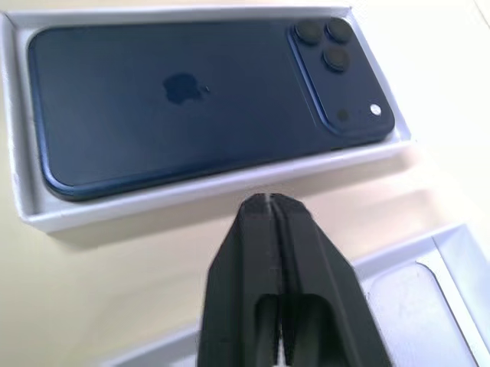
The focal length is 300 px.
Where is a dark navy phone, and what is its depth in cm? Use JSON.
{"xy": [145, 105], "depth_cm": 13.3}
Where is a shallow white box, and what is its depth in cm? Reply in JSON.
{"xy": [40, 208], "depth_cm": 11.6}
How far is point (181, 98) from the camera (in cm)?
13.8
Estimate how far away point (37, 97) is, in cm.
12.4
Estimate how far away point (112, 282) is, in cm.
11.7
